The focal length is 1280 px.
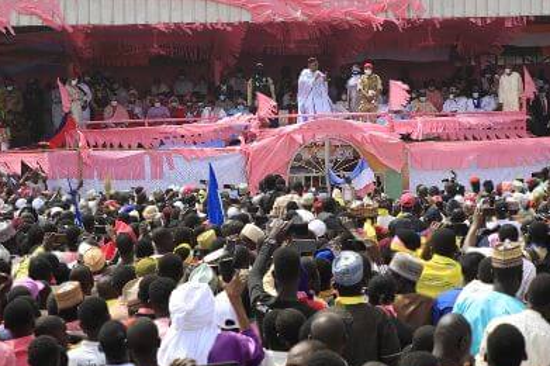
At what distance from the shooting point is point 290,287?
685 cm

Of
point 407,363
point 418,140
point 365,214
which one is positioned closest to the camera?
point 407,363

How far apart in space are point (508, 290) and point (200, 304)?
84.8 inches

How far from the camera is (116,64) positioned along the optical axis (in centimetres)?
3119

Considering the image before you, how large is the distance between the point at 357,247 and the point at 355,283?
6.74 ft

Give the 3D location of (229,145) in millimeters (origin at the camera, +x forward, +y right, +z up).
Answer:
(25134, -881, 728)

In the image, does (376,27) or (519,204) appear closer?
(519,204)

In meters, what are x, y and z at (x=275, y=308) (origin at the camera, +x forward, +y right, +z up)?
(6.74, 0.00, -0.67)

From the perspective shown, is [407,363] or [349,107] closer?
[407,363]

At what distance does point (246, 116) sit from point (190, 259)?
53.5 feet

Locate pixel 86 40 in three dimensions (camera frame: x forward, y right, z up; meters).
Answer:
(29.41, -4.29, 3.25)

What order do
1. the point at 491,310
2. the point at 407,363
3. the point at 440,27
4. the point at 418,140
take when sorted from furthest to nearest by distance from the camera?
1. the point at 440,27
2. the point at 418,140
3. the point at 491,310
4. the point at 407,363

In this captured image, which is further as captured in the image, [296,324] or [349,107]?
[349,107]

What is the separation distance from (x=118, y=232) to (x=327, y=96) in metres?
16.8

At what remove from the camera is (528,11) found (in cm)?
2921

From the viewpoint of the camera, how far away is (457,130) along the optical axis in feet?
84.3

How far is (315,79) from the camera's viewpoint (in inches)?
1045

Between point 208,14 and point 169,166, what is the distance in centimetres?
507

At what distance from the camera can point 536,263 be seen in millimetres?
9187

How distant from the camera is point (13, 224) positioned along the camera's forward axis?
12086 mm

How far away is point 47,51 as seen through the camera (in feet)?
104

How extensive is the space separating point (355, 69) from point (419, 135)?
165 inches

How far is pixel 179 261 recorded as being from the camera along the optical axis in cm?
797
